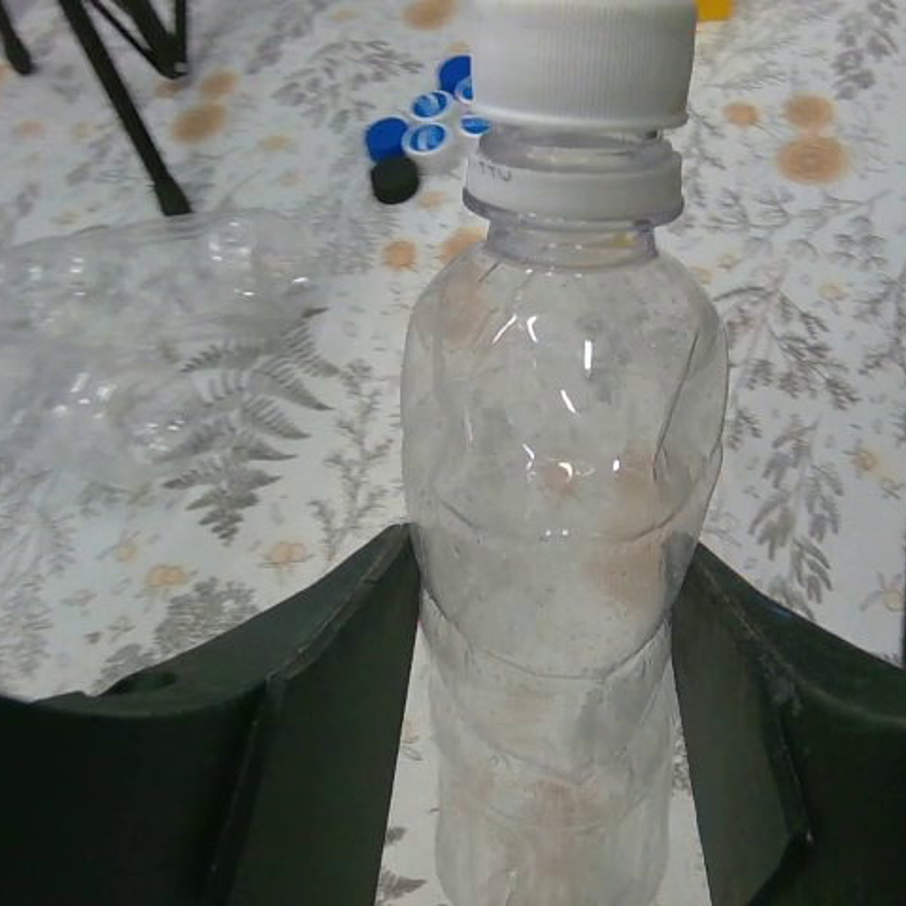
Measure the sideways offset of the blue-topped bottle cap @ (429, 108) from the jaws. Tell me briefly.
Something like 78 millimetres to the left.
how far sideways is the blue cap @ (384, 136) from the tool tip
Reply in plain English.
104 millimetres to the left to line up with the blue cap @ (384, 136).
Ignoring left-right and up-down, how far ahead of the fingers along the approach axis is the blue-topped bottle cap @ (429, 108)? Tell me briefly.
Still 382 millimetres.
